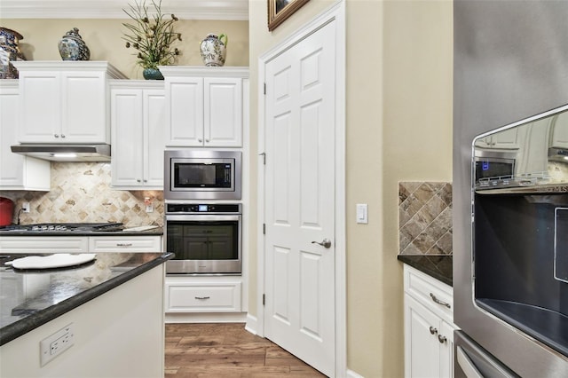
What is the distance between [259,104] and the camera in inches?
108

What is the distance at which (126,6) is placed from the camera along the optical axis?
11.7 ft

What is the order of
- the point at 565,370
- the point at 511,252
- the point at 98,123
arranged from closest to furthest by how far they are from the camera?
the point at 565,370 → the point at 511,252 → the point at 98,123

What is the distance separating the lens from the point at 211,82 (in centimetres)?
312

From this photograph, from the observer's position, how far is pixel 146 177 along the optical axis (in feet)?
10.7

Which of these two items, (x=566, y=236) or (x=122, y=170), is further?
(x=122, y=170)

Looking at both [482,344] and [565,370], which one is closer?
[565,370]

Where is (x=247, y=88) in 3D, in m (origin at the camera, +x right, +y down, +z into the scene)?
(-0.37, -1.00, 3.15)

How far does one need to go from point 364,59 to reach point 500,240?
1494mm

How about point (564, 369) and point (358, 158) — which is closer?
point (564, 369)

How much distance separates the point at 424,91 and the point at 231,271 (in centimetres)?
226

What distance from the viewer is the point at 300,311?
2.34 metres

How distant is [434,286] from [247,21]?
11.2 feet

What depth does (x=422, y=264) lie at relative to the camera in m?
1.59

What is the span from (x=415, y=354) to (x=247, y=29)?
3.52m

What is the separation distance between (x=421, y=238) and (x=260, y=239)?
1356 millimetres

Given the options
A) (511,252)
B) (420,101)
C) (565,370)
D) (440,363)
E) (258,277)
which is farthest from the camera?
(258,277)

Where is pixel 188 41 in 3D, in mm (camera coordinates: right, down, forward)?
(-1102, -1707, 3666)

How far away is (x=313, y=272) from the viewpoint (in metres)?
2.23

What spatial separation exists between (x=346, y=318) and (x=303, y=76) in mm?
1685

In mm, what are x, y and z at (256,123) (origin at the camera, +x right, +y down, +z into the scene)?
(-240, -579, 2816)

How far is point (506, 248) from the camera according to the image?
710 millimetres

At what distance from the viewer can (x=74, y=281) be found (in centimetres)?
116
